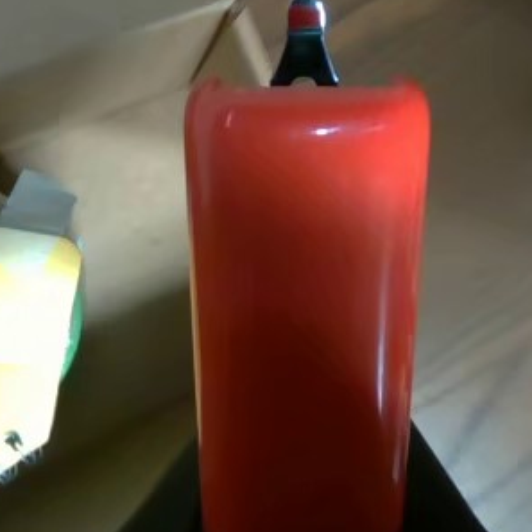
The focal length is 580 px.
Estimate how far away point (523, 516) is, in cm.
32.9
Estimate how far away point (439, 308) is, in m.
0.304
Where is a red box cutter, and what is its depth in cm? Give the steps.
Position in the image: (307, 154)
Opposite edges: (194, 280), (418, 280)
Size in pixels = 418 − 194 = 224 px
Actual size ≈ 2.2 cm
Distance from the camera = focal length × actual size / size in pixels = 580 × 2.2 / 224 = 5.7 cm
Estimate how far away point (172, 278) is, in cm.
26.2
